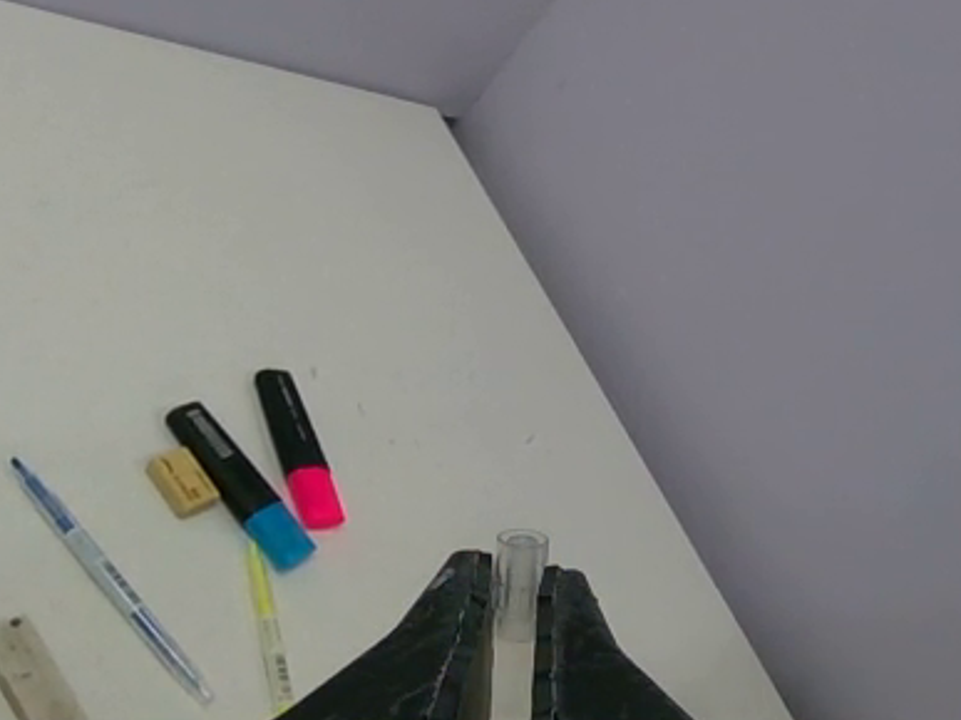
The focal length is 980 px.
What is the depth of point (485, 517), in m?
0.651
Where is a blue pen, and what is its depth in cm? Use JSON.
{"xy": [50, 507], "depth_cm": 44.9}
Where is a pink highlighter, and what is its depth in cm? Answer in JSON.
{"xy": [311, 482], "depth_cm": 55.1}
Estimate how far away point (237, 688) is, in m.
0.467
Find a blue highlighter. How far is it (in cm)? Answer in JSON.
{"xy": [249, 495], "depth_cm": 51.5}
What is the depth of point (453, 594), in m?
0.128
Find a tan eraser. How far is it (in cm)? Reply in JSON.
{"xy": [177, 475], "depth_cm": 49.6}
